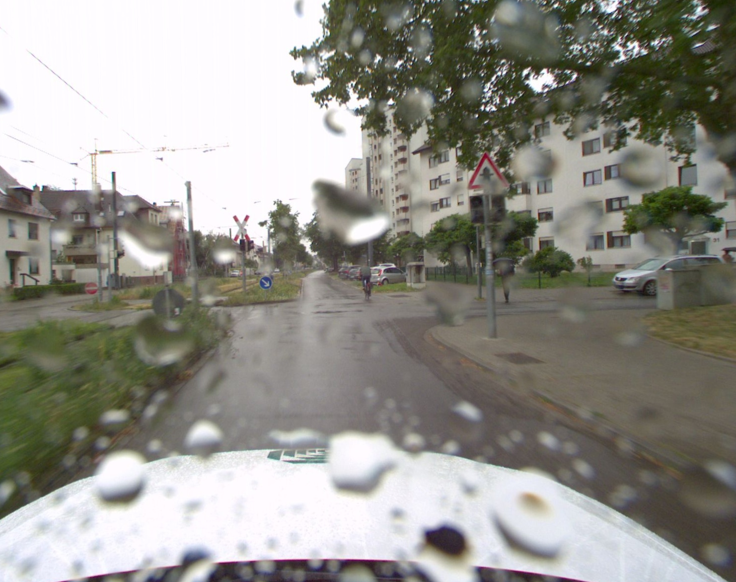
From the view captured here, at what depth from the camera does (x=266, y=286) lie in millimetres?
21661

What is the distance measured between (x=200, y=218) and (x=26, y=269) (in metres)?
22.4

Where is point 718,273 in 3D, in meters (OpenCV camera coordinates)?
(8.59, -0.49, 13.45)

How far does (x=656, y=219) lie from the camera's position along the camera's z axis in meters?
27.5

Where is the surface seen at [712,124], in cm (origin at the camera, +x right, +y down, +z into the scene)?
(810, -398, 1270)

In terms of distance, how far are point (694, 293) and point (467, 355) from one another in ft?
27.0

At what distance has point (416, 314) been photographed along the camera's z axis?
49.6 ft

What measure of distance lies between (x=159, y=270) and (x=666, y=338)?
191 ft

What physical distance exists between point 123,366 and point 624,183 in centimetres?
4486

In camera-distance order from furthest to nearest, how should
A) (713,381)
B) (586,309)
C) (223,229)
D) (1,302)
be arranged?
1. (1,302)
2. (223,229)
3. (586,309)
4. (713,381)

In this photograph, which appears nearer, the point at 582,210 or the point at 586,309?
the point at 586,309

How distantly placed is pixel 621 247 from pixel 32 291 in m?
45.2

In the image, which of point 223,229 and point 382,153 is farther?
point 223,229

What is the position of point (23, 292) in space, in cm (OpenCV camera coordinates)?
(-2228, 12, 2820)

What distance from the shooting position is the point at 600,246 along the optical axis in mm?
45791

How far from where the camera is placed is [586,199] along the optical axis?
151ft

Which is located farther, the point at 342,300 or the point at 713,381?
the point at 342,300

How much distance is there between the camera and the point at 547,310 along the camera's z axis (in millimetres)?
16214

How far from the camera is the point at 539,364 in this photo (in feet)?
24.8

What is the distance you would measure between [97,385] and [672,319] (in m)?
10.9

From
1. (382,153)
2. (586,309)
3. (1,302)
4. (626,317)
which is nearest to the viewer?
(382,153)

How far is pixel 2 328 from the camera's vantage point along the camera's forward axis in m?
13.4

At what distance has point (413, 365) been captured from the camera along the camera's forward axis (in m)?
7.81
